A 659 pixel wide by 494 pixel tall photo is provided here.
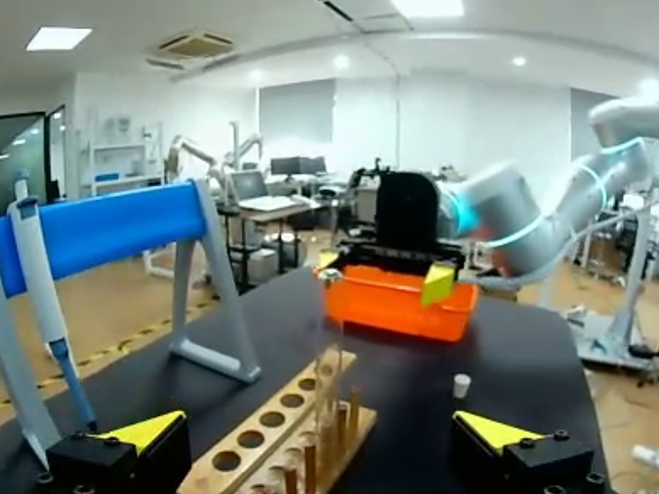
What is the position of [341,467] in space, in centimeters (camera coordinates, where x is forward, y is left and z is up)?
(30.1, -1.3, -21.3)

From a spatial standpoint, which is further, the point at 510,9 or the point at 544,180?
the point at 544,180

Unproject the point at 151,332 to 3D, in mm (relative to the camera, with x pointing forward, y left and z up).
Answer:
(2139, 1184, -548)

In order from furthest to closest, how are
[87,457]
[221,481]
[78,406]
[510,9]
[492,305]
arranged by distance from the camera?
[510,9], [492,305], [78,406], [221,481], [87,457]

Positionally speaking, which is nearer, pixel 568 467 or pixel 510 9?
pixel 568 467

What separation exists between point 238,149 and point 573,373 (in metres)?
3.238

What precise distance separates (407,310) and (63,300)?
3.235m

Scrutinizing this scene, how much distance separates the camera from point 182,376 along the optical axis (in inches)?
18.13

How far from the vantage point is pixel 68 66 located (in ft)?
10.588

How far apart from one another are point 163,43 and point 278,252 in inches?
113.81

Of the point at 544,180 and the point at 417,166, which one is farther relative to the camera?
the point at 417,166

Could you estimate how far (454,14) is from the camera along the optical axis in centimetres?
273.5

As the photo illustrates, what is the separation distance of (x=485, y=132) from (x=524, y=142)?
58.8cm

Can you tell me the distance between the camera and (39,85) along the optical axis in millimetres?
3437

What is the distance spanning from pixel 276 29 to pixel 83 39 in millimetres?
2119

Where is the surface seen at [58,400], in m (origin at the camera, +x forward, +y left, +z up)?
(0.362, 0.379, -0.202)

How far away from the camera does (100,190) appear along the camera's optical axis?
155.00 inches

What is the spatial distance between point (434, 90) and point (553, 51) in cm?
208.9

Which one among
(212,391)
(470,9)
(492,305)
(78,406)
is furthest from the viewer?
(470,9)

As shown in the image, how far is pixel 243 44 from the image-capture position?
387.3 centimetres

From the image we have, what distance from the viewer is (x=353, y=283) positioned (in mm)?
622

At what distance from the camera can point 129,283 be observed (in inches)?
119.85

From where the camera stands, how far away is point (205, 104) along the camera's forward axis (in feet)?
17.759
